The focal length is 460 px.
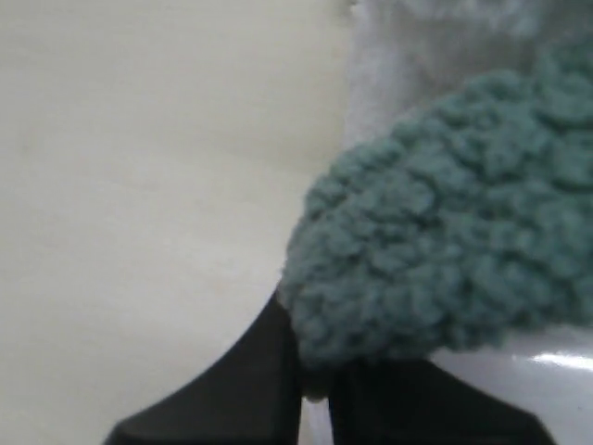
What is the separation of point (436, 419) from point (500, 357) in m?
0.132

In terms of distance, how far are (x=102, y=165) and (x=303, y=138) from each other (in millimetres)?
106

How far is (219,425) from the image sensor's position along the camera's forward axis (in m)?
0.055

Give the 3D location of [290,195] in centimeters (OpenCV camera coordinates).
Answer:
(-0.2, -0.4, 21.0)

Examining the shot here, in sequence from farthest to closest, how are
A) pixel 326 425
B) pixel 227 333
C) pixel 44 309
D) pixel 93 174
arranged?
pixel 93 174 > pixel 44 309 > pixel 227 333 > pixel 326 425

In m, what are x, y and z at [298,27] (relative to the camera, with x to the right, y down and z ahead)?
(0.002, -0.094, 0.246)

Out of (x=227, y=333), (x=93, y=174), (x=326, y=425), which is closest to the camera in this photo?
(x=326, y=425)

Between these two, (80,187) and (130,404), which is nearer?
(130,404)

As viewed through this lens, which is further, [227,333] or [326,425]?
[227,333]

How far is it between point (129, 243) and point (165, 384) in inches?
2.65

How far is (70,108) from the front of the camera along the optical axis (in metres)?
0.257

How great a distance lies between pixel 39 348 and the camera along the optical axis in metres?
0.207

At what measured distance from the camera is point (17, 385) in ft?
0.663

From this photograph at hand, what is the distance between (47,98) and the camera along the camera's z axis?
0.264 meters

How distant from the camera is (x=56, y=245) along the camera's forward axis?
0.225 metres

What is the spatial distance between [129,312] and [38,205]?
0.268ft

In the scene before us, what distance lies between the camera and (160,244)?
0.214 metres

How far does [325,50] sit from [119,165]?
12.1 cm

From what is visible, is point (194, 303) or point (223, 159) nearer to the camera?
point (194, 303)

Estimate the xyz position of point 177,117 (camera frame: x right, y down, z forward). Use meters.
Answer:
(-0.062, -0.045, 0.240)

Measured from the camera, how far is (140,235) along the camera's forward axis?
21.8 centimetres

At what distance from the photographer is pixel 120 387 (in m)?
0.193

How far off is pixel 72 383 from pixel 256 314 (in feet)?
0.277
